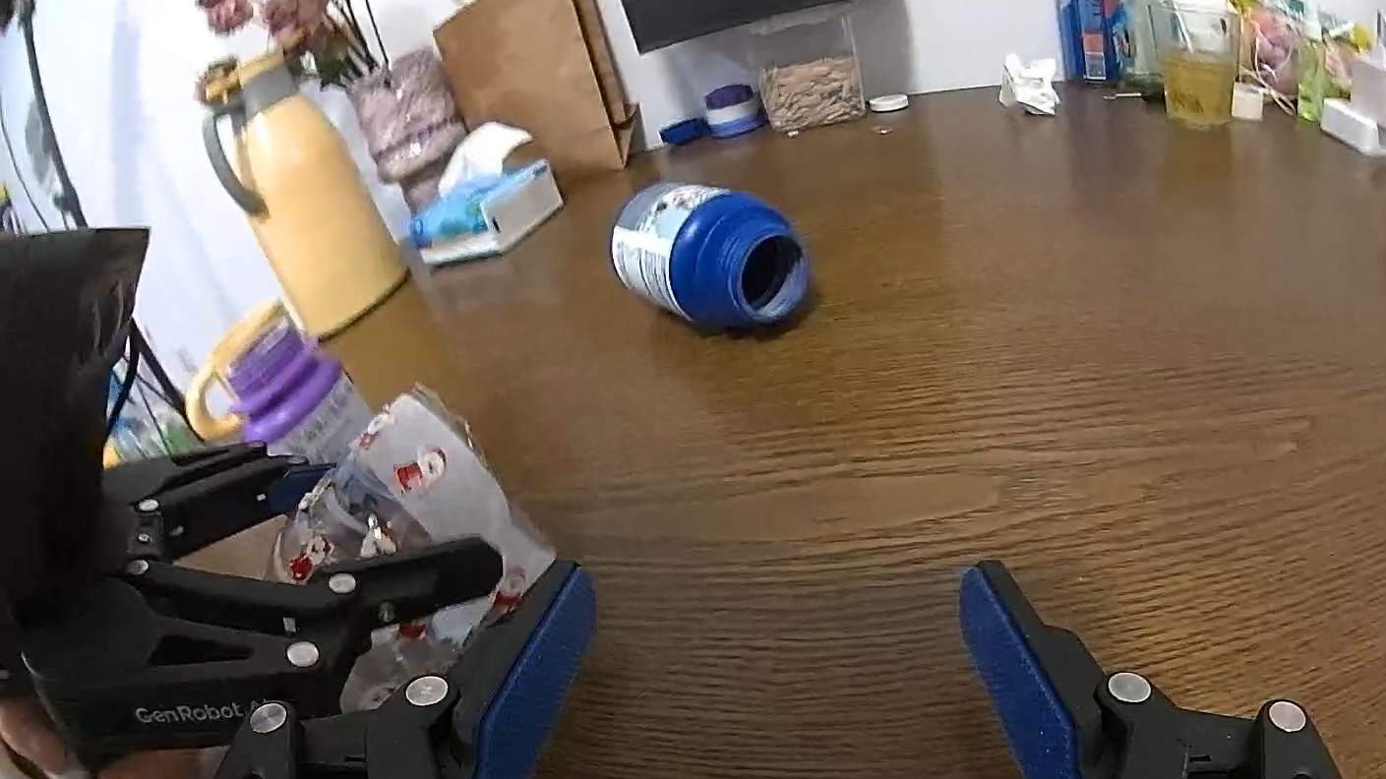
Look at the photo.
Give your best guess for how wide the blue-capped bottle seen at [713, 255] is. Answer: About 2.4 in.
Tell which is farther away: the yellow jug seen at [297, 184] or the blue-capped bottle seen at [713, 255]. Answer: The yellow jug.
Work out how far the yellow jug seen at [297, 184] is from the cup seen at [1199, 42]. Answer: About 33.6 in.
